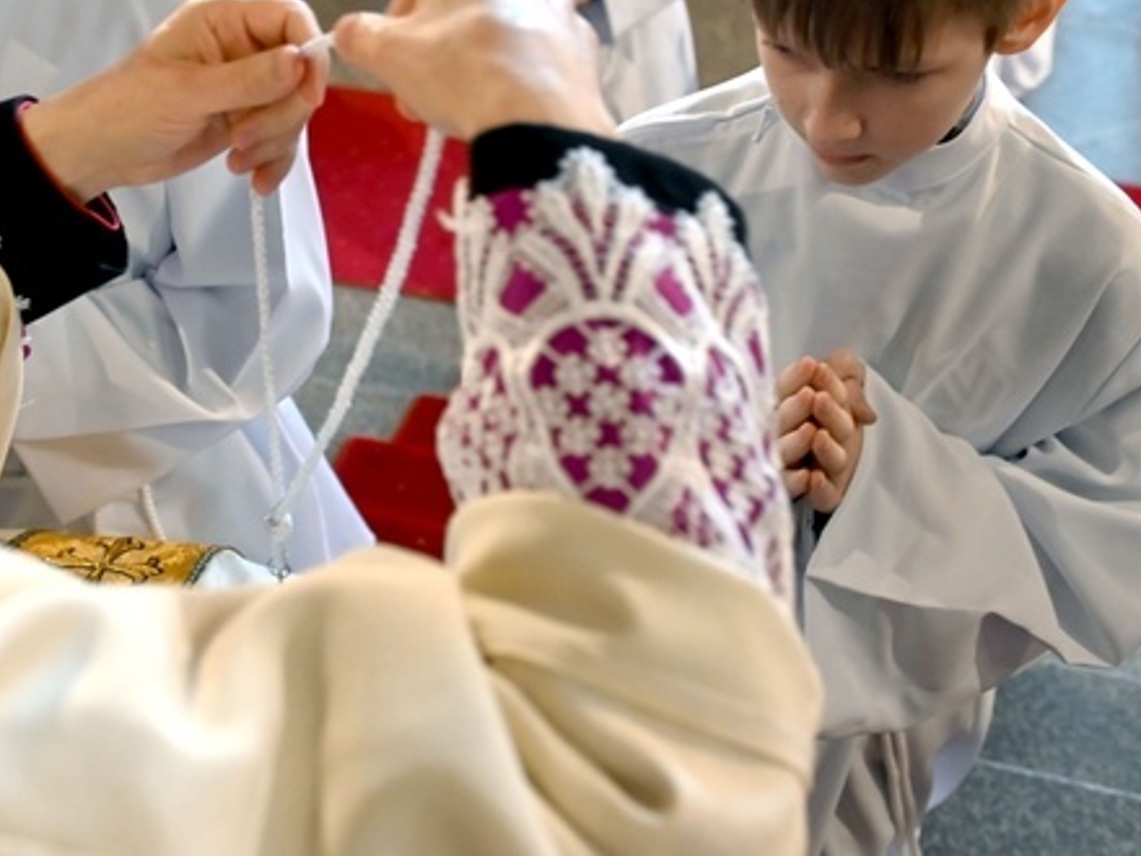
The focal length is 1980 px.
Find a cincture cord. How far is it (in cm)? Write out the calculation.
Pixel: (359, 351)
Edge pixels: (270, 569), (431, 128)
Size in the image = sqrt((431 - 270)^2 + (569 - 128)^2) = 469 px
Real size ≈ 29.5 cm
Depth = focal length * real size / size in the image = 1980 * 29.5 / 469 = 124.5 cm
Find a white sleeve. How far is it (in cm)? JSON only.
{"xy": [1028, 533], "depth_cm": 149.3}
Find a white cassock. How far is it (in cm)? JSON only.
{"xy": [37, 32], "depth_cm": 171.1}
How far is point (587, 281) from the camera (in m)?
1.00
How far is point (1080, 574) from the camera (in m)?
1.49
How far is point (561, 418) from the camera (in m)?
0.99
